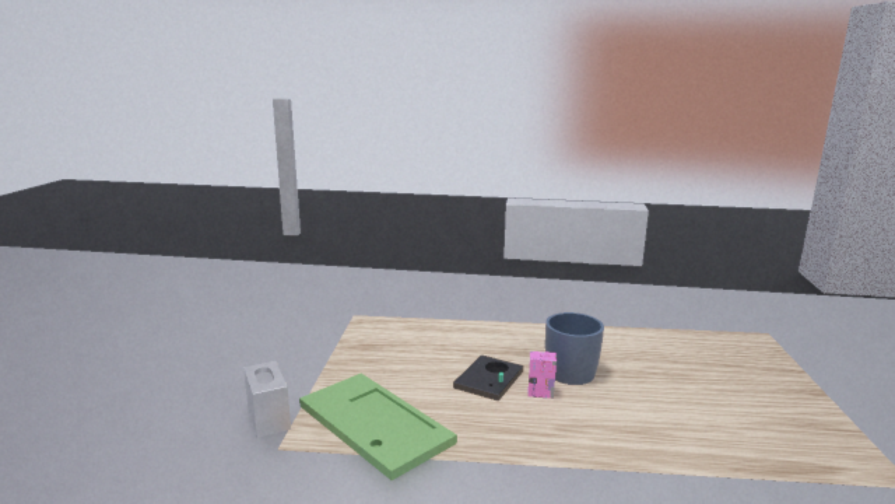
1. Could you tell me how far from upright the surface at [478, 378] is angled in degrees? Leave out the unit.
89
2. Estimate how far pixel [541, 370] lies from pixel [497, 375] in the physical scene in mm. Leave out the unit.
66
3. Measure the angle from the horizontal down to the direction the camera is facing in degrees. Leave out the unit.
18
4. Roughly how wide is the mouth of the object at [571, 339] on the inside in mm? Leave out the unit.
63
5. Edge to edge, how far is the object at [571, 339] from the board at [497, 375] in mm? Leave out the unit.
28
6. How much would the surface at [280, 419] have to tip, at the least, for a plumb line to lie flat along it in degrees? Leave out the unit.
0
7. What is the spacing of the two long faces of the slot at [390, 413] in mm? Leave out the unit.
39
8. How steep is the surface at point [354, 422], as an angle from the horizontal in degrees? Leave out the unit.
0
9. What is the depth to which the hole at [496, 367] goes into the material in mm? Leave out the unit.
8
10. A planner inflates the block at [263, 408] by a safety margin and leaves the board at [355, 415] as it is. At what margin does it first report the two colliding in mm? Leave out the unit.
18
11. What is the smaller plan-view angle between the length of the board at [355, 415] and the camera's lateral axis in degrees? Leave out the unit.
47
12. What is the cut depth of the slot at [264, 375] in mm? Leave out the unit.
6
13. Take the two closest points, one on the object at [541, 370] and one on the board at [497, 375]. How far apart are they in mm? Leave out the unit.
20
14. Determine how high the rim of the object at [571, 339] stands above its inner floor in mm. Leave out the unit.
64
